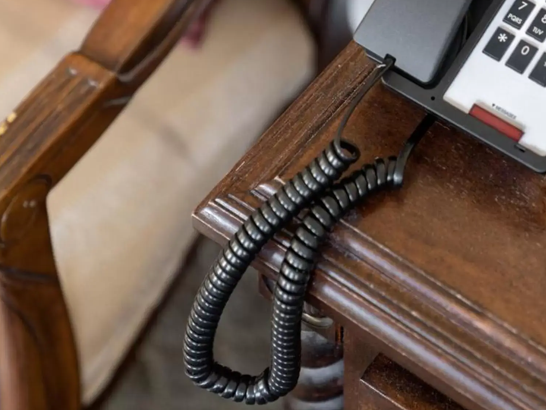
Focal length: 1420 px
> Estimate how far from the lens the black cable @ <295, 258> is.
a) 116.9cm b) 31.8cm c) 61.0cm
c) 61.0cm
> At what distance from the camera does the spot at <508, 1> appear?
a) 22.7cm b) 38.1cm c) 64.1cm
c) 64.1cm
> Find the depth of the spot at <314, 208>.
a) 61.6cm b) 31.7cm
a) 61.6cm
